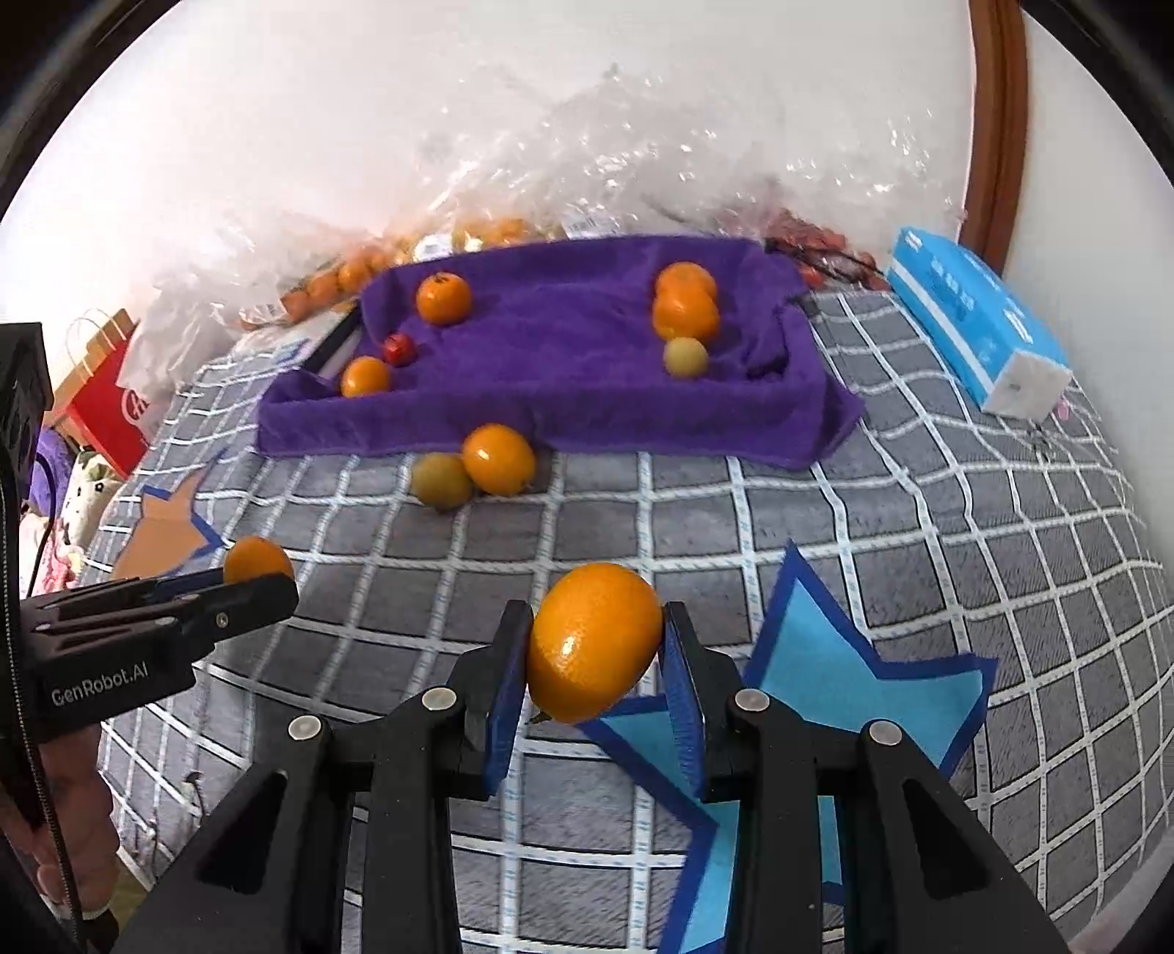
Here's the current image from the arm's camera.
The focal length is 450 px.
To pick up the tangerine at pixel <596, 630>, how wide is it across? Answer: Approximately 2.9cm.
Order the small yellow fruit at pixel <687, 359> and the grey checked blanket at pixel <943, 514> by distance to the camera: which is closest? Answer: The grey checked blanket.
whats closer to the camera the blue tissue pack or the tangerine at pixel <596, 630> Answer: The tangerine.
